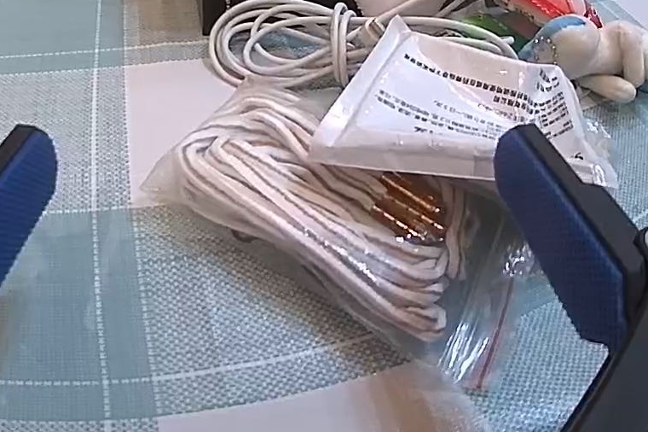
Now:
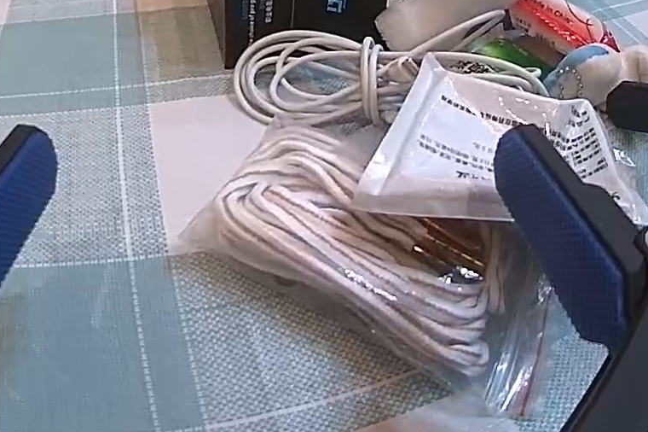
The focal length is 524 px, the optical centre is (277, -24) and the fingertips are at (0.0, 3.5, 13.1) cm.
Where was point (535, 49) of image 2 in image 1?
[516, 25]
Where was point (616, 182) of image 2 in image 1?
[581, 143]
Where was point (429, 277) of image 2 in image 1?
[386, 237]
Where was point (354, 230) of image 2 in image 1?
[313, 187]
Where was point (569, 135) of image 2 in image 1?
[537, 99]
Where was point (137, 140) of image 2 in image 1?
[111, 99]
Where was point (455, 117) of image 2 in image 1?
[418, 75]
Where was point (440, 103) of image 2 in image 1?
[403, 61]
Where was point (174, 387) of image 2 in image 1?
[125, 336]
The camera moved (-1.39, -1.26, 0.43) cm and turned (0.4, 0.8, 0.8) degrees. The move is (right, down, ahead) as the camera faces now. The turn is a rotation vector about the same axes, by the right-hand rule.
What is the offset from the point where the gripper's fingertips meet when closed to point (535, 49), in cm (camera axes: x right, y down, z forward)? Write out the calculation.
Match in image 1: (516, 25)
Lens distortion: too large to triangulate
Estimated depth ≈ 22.4 cm
Right of the camera ≈ 12.2 cm
Down from the camera ≈ 3.5 cm
From the fingertips = (right, down, depth) - fingertips = (12.2, 3.5, 22.4) - (0.0, 3.5, 13.1) = (12.2, 0.0, 9.3) cm
Between the fingers? no
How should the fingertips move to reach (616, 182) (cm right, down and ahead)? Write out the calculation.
Match in image 1: (581, 143)
Lens distortion: too large to triangulate
Estimated depth ≈ 11.9 cm
Right of the camera ≈ 9.8 cm
Down from the camera ≈ 5.9 cm
From the fingertips = (right, down, depth) - fingertips = (9.8, 5.9, 11.9) - (0.0, 3.5, 13.1) = (9.8, 2.4, -1.2) cm
Between the fingers? no
